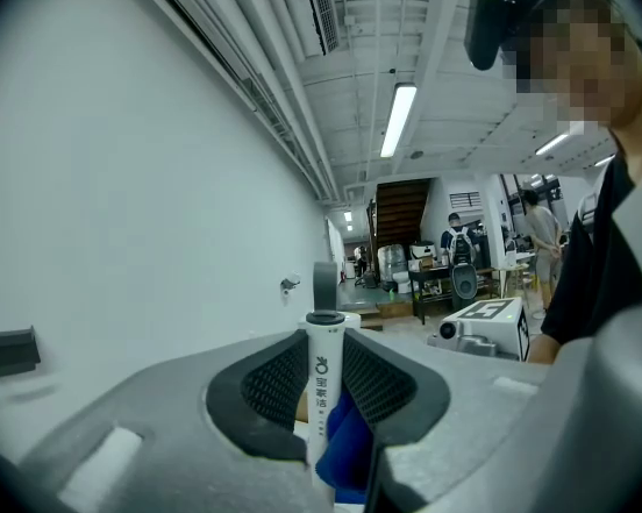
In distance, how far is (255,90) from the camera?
1144 millimetres

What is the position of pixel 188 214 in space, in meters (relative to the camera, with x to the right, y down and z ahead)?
(-0.651, -0.196, 0.736)

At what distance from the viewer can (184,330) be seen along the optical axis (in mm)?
644

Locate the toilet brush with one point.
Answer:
(321, 415)

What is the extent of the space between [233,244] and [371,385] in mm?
1159

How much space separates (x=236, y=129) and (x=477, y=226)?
465.2 centimetres

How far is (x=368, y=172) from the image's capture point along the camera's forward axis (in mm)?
3096

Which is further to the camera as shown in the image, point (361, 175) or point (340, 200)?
point (340, 200)

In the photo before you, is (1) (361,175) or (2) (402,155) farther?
(1) (361,175)

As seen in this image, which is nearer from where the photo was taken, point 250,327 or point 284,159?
point 250,327

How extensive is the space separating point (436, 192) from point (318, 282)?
442.6 cm

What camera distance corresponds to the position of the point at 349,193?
369.5cm

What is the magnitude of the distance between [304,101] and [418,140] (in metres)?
2.045

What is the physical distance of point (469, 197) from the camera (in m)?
3.043

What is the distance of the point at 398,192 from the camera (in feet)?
11.867

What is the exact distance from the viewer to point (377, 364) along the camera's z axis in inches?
2.95

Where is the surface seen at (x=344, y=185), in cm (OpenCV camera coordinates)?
(47.7, -143.2, 334.1)

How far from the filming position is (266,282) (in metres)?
1.434
